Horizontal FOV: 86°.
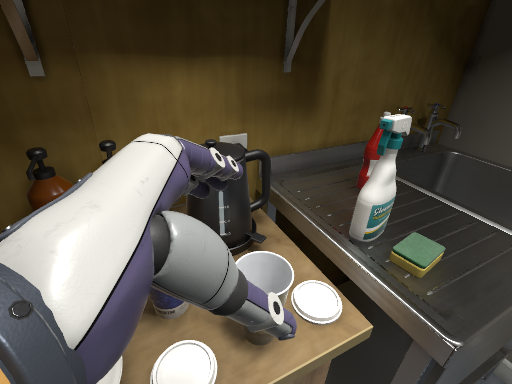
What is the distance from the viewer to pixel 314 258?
4.026ft

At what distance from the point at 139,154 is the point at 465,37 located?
136.3cm

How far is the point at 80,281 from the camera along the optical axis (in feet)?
0.216

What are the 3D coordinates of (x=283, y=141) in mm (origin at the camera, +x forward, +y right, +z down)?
(856, 86, -158)

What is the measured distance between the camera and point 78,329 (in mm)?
62

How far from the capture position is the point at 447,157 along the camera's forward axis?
1.142 meters

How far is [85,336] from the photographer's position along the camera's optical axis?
0.206 feet

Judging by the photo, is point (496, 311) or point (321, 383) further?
point (321, 383)

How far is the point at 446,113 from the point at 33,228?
147.5 centimetres

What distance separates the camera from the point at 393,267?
53.9 centimetres

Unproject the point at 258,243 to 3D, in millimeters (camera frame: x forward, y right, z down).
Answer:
(654, 6, 123)

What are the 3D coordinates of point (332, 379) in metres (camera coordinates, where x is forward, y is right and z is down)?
(1.001, 0.280, 0.686)

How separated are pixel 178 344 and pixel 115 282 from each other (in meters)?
0.414

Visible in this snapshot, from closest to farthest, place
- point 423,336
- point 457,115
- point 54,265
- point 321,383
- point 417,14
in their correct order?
1. point 54,265
2. point 423,336
3. point 321,383
4. point 417,14
5. point 457,115

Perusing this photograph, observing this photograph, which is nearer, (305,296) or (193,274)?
(193,274)

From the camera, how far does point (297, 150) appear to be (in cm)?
89.9

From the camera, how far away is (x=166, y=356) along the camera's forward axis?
0.405 m

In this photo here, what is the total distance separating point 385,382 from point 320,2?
4.018 feet

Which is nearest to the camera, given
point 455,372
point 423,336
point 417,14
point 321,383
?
point 423,336

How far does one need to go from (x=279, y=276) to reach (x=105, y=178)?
1.249ft

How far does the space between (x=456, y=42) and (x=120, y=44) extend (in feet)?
3.774

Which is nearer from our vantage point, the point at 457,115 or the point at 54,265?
the point at 54,265

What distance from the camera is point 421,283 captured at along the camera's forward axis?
506 mm
